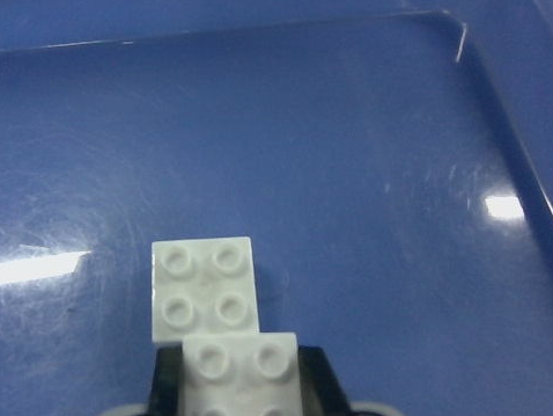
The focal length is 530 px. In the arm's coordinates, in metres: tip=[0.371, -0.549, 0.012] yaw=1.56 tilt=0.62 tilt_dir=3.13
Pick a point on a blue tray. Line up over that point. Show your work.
Blue tray: pixel (343, 99)
Going straight down, the gripper lands at: (241, 384)
Offset right in the image ≈ 0.048 m
Offset up in the image ≈ 0.112 m
Image right, in the arm's axes = (cos(yaw), sin(yaw)) = (cos(1.56), sin(1.56)) = (0.011, 1.000)
Image up, in the arm's axes = (-sin(yaw), cos(yaw)) = (-1.000, 0.011)
Move = offset right × image right + offset up × image up = 0.048 × (0.011, 1.000) + 0.112 × (-1.000, 0.011) = (-0.111, 0.049) m
Goal = tip + move = (0.371, -0.549) + (-0.111, 0.049) = (0.260, -0.500) m
Length of the move = √((-0.111)² + 0.049²) = 0.121 m
Already lined up (within 0.02 m)? 0.121 ≥ 0.02, so no
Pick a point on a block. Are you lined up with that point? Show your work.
Block: pixel (201, 276)
Going straight down, the gripper lands at: (241, 384)
Offset right in the image ≈ -0.010 m
Offset up in the image ≈ 0.029 m
Image right, in the arm's axes = (cos(yaw), sin(yaw)) = (cos(1.56), sin(1.56)) = (0.011, 1.000)
Image up, in the arm's axes = (-sin(yaw), cos(yaw)) = (-1.000, 0.011)
Move = offset right × image right + offset up × image up = -0.010 × (0.011, 1.000) + 0.029 × (-1.000, 0.011) = (-0.029, -0.010) m
Goal = tip + move = (0.371, -0.549) + (-0.029, -0.010) = (0.342, -0.559) m
Length of the move = √((-0.029)² + (-0.010)²) = 0.031 m
Lined up (within 0.02 m)? 0.031 ≥ 0.02, so no
